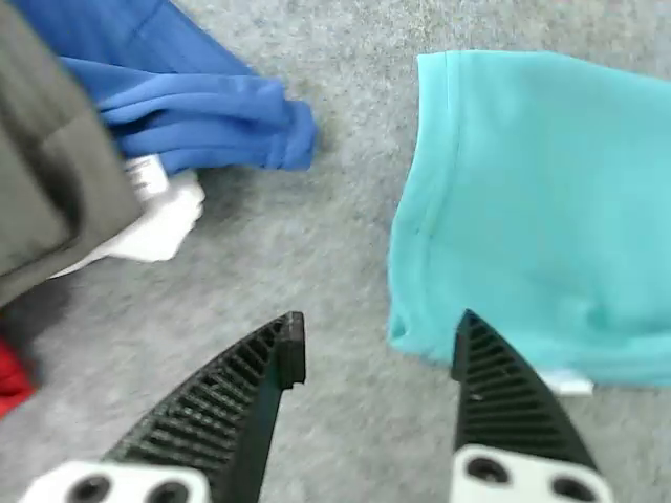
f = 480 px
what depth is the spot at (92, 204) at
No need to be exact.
15cm
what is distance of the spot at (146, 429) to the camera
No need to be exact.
9cm
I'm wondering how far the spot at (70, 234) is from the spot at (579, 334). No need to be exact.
20cm
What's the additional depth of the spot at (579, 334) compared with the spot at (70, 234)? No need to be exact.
5cm
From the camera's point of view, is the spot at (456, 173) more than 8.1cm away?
yes
